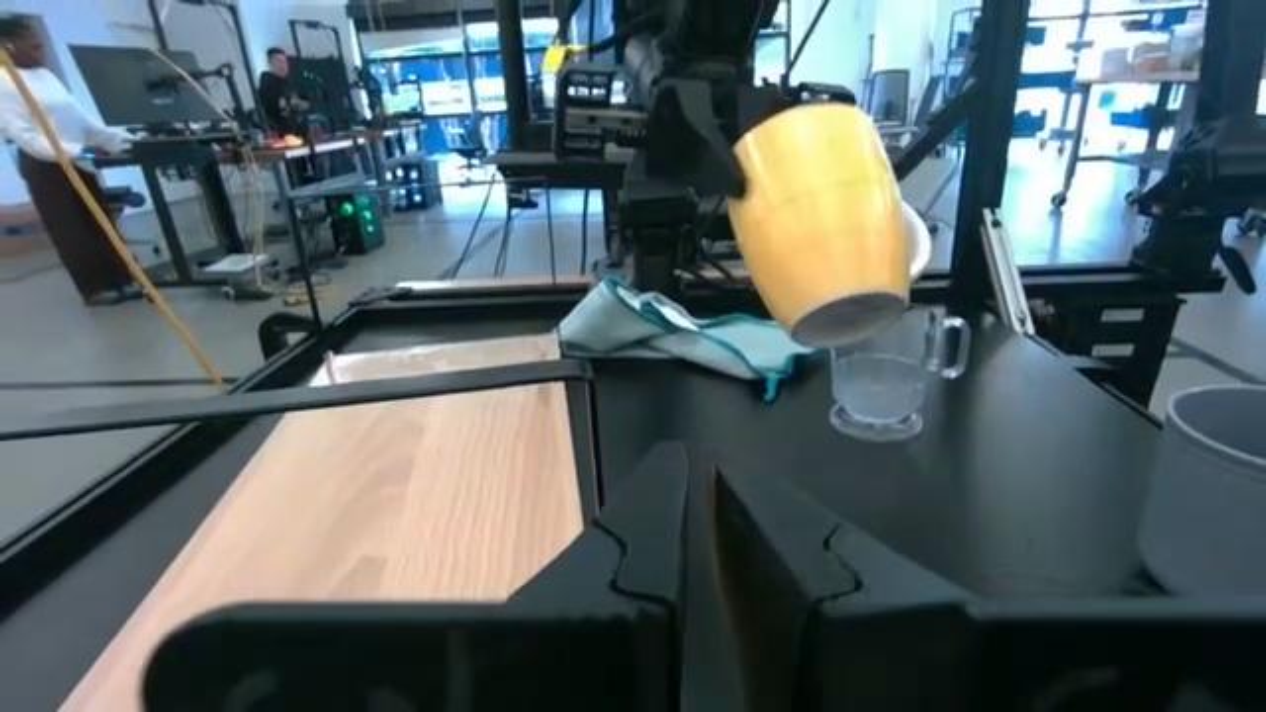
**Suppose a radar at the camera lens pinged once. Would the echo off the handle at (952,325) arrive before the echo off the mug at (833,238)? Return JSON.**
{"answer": "no"}

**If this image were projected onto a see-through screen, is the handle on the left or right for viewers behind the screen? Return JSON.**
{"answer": "left"}

